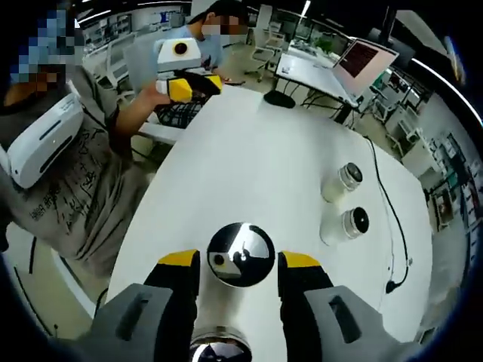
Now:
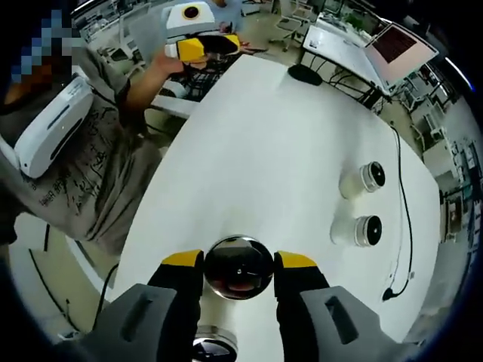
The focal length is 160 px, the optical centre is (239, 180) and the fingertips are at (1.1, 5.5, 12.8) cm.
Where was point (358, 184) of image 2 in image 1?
[339, 187]
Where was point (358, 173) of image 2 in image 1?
[337, 177]
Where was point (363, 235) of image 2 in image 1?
[351, 226]
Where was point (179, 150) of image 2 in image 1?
[169, 169]
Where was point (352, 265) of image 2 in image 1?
[348, 260]
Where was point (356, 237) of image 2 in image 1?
[346, 230]
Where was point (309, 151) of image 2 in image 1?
[289, 165]
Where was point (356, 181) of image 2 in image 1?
[337, 185]
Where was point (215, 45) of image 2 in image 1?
[200, 85]
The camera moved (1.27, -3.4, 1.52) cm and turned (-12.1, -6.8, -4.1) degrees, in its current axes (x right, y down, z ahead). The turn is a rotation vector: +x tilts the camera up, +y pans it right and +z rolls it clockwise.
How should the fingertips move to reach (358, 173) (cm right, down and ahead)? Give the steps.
Same point in image 1: (337, 177)
Lens distortion: large, but it mostly cancels out here
With the camera's turn undone = (337, 177) rotated by (12.1, 6.8, 4.1) degrees = (369, 149)
Parallax in y = 149 - 173 = -24 px
Pixels from centre = 149 - 180 = -31 px
Depth = (focal length × move down - pixels from centre × move ahead) / parallax = (160 × (-3.4) - (-31) × 1.52) / (-24) = (-544 - (-47.12)) / (-24) = -496.88 / (-24) = 20.7 cm
Right of the camera ≈ 19.5 cm
Down from the camera ≈ -1.0 cm
Offset = (right, down, depth) - fingertips = (19.5, -1.0, 20.7) - (1.1, 5.5, 12.8) = (18.4, -6.5, 7.9) cm
Between the fingers? no
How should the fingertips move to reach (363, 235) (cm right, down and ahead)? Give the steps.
Same point in image 1: (351, 226)
Lens distortion: too large to triangulate
Depth by eye ≈ 15.7 cm
Right of the camera ≈ 16.7 cm
Down from the camera ≈ 7.5 cm
Offset = (right, down, depth) - fingertips = (16.7, 7.5, 15.7) - (1.1, 5.5, 12.8) = (15.6, 2.0, 2.9) cm
Between the fingers? no
